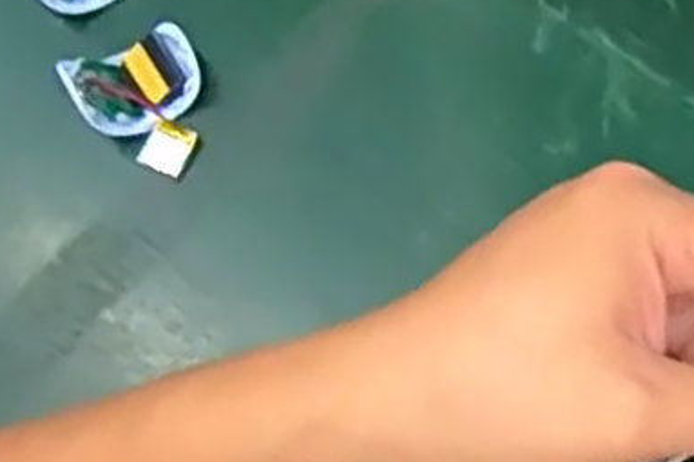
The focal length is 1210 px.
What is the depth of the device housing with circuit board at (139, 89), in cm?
40.6
